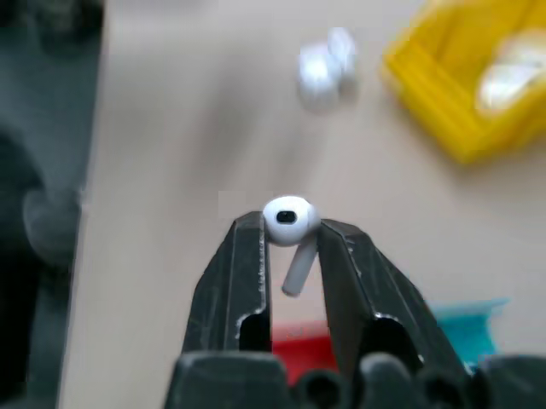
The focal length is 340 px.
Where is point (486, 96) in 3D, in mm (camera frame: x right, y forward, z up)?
(167, 255, 85)

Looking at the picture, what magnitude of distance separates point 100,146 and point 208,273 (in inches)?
10.08

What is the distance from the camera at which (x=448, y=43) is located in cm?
28.1

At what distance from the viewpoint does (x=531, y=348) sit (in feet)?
0.57

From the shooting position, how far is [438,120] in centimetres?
24.1

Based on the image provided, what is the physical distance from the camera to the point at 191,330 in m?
0.06

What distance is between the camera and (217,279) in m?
0.07

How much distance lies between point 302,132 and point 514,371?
237 mm

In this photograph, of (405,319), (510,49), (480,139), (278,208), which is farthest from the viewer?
(510,49)

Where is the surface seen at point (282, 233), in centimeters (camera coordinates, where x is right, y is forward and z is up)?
(0.4, 9.5, -0.8)

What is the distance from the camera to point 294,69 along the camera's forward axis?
12.05 inches

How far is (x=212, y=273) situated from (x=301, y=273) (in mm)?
44

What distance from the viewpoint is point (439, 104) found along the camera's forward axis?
0.24 m

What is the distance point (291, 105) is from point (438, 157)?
0.12m

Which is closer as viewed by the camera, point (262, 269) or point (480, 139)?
point (262, 269)

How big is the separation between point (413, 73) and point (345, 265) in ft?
0.77

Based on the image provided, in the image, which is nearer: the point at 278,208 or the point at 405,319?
the point at 405,319

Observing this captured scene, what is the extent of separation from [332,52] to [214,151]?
0.436ft

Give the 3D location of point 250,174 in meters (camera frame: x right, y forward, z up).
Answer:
(-0.014, 0.253, 0.024)

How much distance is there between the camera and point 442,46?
28.0 centimetres

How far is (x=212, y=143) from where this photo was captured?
0.27 metres

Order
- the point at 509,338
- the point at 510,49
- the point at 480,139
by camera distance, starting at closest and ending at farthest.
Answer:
1. the point at 509,338
2. the point at 480,139
3. the point at 510,49
